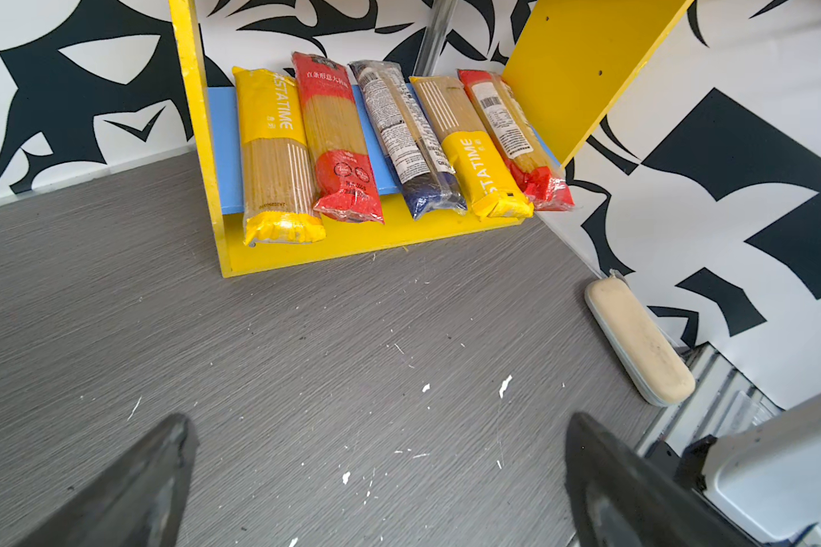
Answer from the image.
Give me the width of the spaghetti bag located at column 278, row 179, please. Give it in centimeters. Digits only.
7.6

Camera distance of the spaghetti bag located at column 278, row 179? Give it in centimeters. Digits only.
41.7

